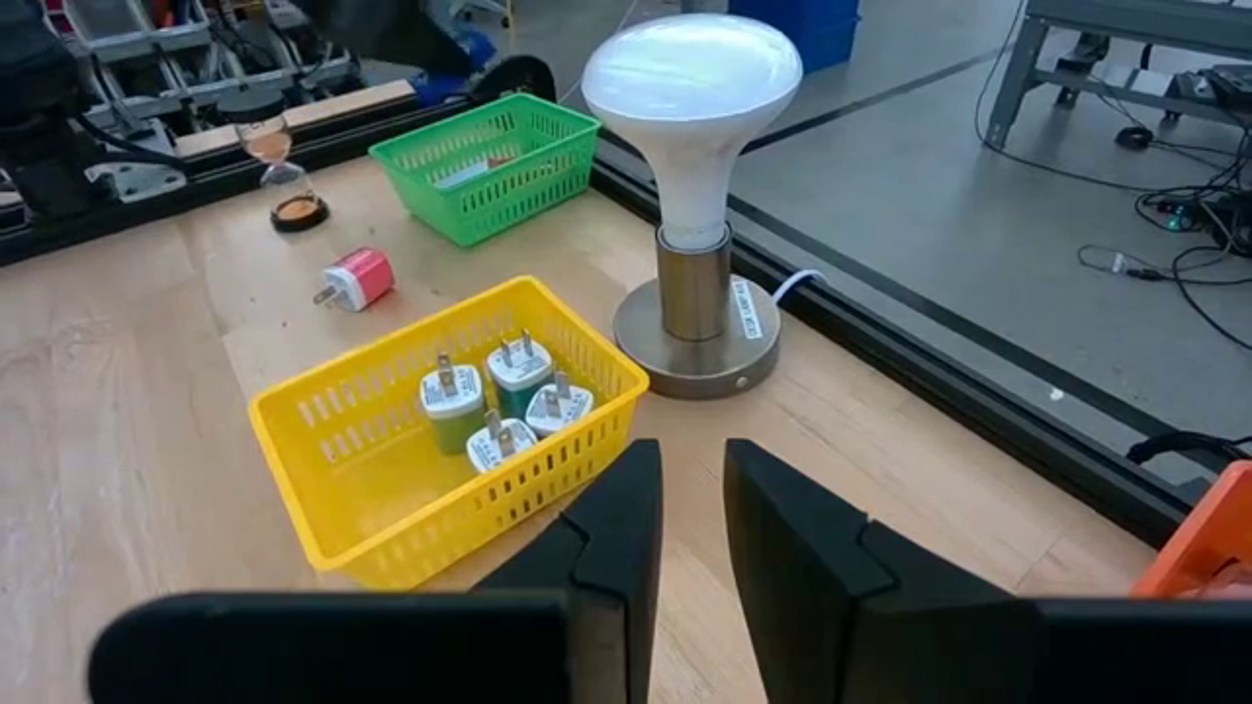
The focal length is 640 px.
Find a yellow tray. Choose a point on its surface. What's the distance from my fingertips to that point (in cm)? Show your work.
Where the fingertips would meet: pixel (692, 462), depth ≈ 10.9 cm
Yellow tray: pixel (355, 423), depth ≈ 32.0 cm
Ahead = object depth - fingertip depth = 32.0 - 10.9 = 21.1 cm
Right of the fingertips ≈ -15.0 cm
Down from the fingertips ≈ 1.7 cm
Straight-line distance = √(ahead² + right² + down²) = √(21.1² + (-15.0)² + 1.7²) = 25.9 cm
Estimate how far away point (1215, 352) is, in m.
1.545
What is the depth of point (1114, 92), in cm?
221.8
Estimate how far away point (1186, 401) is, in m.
1.436
